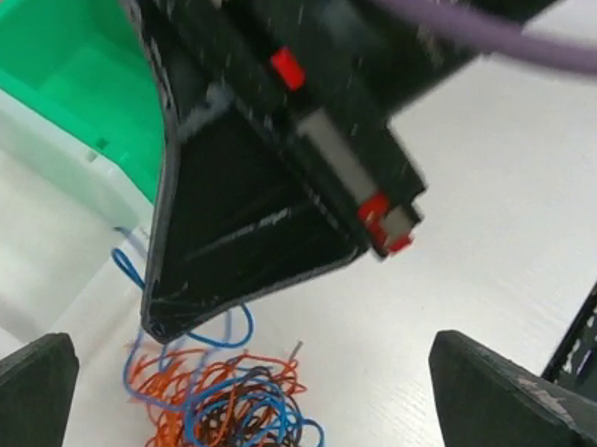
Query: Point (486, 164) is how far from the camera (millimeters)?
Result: Looks like 473 mm.
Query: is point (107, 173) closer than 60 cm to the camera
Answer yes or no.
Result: yes
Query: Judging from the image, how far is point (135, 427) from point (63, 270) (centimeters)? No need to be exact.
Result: Close to 12 cm.
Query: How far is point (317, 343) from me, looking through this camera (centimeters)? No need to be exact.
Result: Roughly 41 cm from the viewpoint.
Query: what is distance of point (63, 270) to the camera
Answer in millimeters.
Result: Roughly 410 mm.
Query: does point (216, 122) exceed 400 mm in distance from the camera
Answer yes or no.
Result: no
